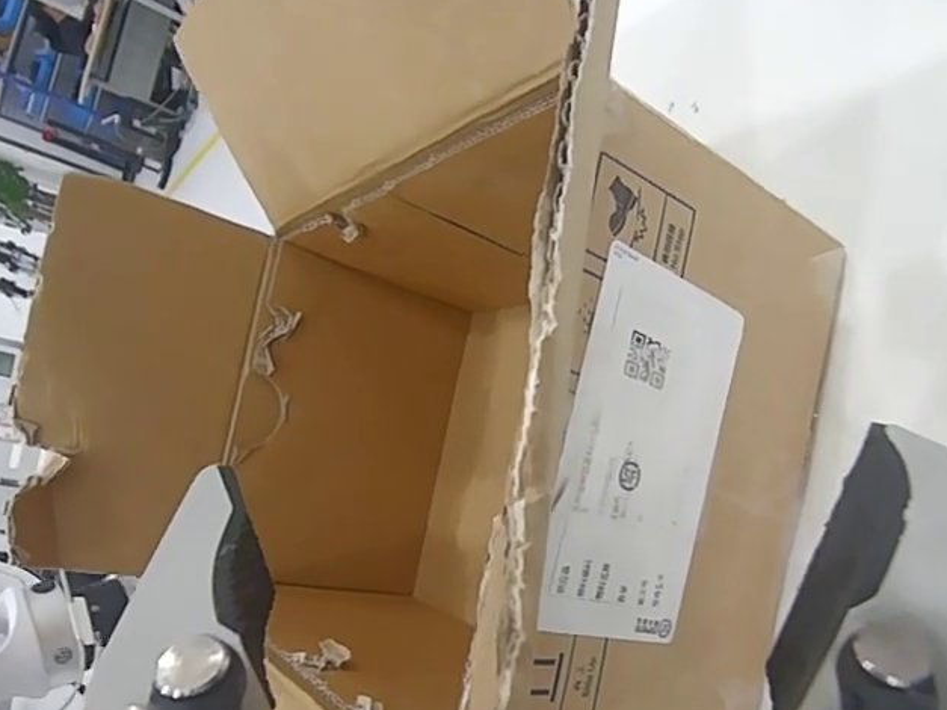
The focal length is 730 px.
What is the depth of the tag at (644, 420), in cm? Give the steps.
Physical size ≈ 12.6 cm
Edges: (597, 636), (677, 277)
Size in the image = sqrt((677 - 597)^2 + (636 - 277)^2) = 368 px
Depth = focal length * physical size / size in the image = 730 * 12.6 / 368 = 25.0 cm
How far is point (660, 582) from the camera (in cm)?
26.3
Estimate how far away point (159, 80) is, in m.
4.506
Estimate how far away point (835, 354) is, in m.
0.315
